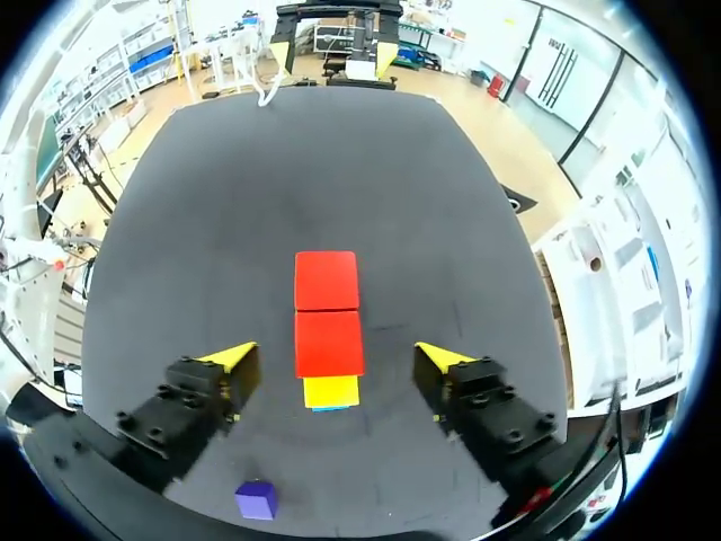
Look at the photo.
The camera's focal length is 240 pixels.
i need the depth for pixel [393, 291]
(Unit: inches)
That's 9.5 inches.

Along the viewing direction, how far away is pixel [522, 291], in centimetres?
About 25.4 centimetres.

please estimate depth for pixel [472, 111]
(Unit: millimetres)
It's 2157 millimetres away.

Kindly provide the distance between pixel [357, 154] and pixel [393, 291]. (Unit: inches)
About 8.4 inches.

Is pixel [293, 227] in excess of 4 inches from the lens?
Yes.

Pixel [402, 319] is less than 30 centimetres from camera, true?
Yes.

